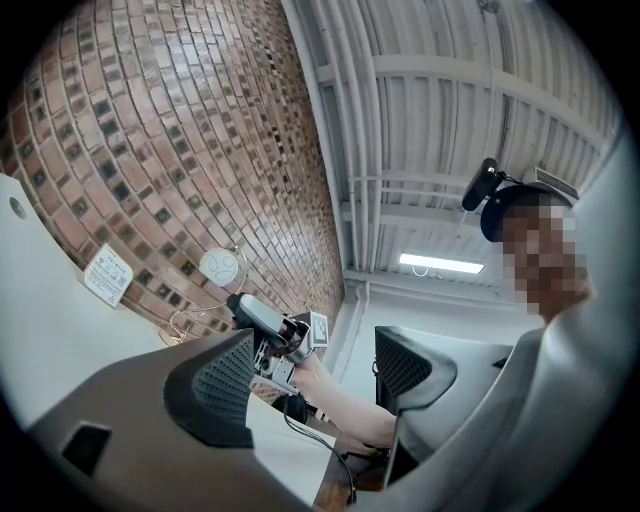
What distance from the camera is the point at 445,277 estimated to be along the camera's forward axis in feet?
8.060

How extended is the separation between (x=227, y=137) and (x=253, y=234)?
1.563 ft

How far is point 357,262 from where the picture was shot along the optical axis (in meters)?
2.693

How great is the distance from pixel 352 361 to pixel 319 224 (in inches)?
97.68

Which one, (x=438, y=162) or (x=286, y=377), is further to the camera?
(x=438, y=162)

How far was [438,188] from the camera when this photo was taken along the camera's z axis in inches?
59.16

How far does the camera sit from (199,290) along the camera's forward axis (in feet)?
1.685

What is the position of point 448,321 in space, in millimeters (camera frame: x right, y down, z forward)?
(2638, 1353, 2302)

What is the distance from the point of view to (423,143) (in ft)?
4.172

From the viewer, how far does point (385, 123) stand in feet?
4.229

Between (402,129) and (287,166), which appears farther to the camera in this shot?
(402,129)

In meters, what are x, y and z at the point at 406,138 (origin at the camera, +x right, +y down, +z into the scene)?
(1.023, -1.318, 1.317)

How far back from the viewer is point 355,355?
2414 millimetres

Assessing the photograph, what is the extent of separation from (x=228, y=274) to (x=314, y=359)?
0.384 meters

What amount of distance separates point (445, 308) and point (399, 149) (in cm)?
309.6

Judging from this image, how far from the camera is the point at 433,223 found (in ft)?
5.635

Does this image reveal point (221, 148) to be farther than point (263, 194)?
No
